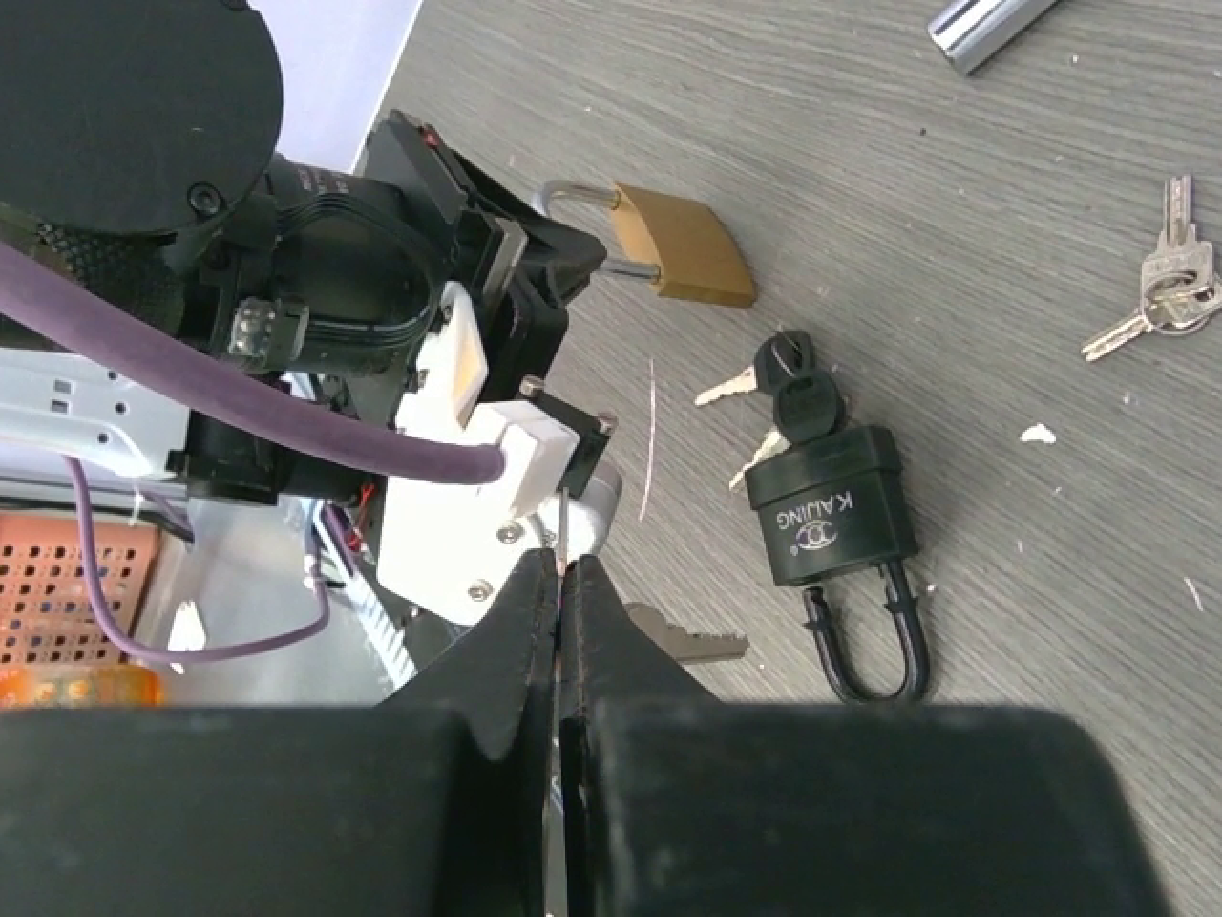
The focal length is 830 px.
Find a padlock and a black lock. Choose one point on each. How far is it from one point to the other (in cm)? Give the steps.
Padlock: pixel (671, 234), depth ≈ 35.3 cm
Black lock: pixel (823, 491), depth ≈ 29.8 cm
Offset in the image plane ≈ 11.9 cm
Depth offset = 35.3 − 29.8 = 5.5 cm
Straight-line distance = √(offset in the image plane² + depth offset²) = √(11.9² + 5.5²) = 13.1 cm
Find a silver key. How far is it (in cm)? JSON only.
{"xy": [1182, 256], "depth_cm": 24.5}
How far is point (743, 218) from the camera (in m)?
0.378
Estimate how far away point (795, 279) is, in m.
0.353
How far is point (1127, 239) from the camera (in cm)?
26.1
